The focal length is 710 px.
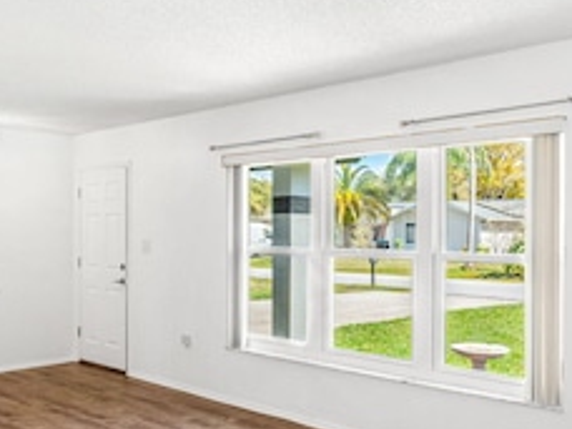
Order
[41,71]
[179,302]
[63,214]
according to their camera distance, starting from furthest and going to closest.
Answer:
[63,214] > [179,302] > [41,71]

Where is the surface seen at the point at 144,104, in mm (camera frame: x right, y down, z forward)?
(-1138, -873, 5801)

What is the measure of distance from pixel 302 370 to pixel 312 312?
0.44m

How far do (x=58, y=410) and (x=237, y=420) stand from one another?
1.46 m

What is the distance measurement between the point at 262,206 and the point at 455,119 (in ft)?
6.63

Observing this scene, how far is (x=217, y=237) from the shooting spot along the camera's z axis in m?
5.92

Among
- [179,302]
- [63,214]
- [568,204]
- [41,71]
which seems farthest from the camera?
[63,214]

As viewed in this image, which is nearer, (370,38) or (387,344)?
(370,38)

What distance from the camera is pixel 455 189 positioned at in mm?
4500

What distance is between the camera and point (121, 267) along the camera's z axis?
7.01 m

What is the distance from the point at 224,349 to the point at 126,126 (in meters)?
2.50

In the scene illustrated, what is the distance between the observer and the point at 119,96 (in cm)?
549

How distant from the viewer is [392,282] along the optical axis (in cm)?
488

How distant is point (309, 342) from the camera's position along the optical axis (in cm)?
532

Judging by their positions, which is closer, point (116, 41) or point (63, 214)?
point (116, 41)

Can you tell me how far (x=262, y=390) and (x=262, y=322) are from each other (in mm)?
582

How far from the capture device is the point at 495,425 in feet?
13.2

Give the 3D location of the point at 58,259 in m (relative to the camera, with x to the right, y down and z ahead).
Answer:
(-2.39, 0.50, 7.53)

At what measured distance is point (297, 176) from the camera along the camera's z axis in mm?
5563

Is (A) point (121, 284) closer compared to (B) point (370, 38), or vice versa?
(B) point (370, 38)

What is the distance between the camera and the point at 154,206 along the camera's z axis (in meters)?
6.60

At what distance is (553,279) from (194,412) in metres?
2.97

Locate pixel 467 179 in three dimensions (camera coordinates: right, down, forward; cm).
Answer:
(115, -21, 444)
